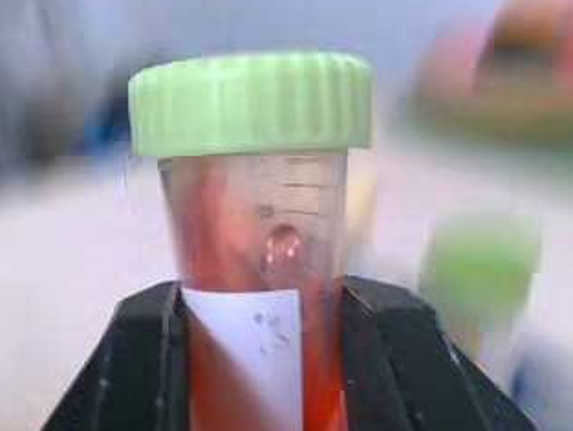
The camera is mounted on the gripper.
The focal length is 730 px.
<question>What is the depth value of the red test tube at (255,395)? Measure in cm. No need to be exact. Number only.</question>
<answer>9</answer>
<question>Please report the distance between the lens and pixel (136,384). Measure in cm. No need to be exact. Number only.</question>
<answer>7</answer>
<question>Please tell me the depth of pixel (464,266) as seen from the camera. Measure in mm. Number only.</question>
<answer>226</answer>
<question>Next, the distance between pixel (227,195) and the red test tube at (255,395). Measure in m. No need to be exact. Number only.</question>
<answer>0.03</answer>
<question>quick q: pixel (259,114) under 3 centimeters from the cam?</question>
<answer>no</answer>
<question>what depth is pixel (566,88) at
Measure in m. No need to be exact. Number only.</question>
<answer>0.62</answer>
